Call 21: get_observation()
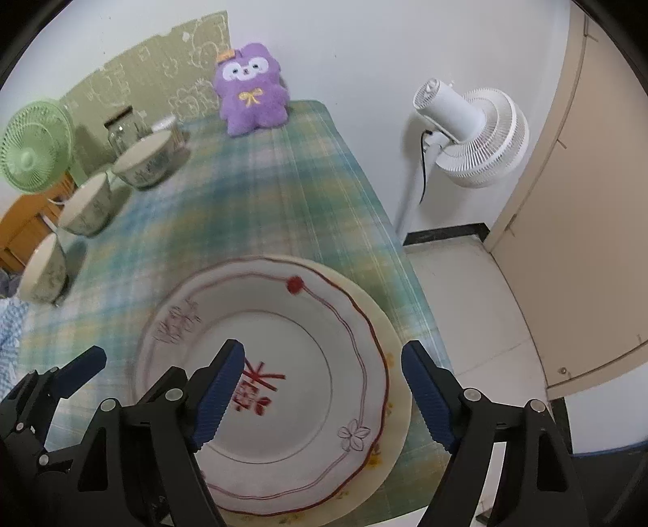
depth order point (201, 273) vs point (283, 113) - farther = point (283, 113)
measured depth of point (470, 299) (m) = 0.98
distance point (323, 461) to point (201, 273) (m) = 0.16
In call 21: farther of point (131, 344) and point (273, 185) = point (273, 185)
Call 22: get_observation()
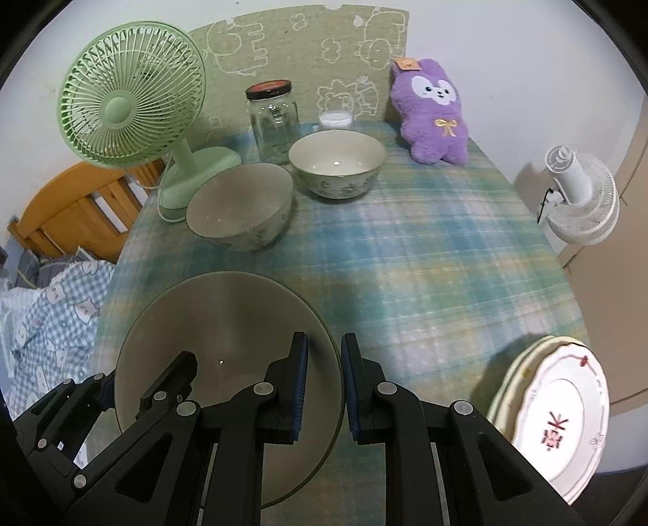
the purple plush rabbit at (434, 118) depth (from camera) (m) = 0.32
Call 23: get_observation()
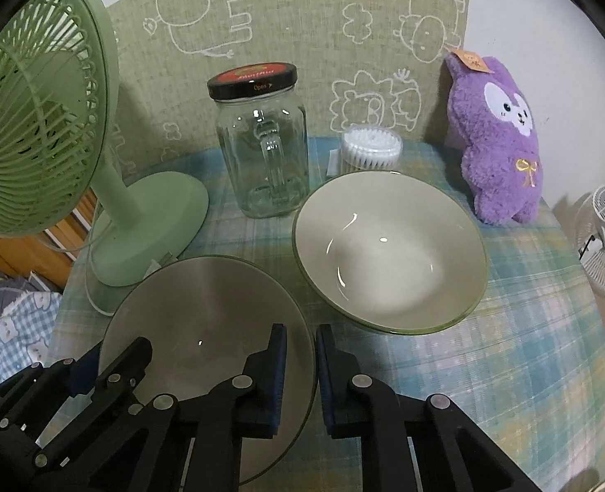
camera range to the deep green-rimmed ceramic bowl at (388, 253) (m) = 0.19
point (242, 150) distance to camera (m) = 0.18
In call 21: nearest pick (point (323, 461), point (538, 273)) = point (323, 461)
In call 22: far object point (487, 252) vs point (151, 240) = point (151, 240)
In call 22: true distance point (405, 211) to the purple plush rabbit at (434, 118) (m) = 0.19
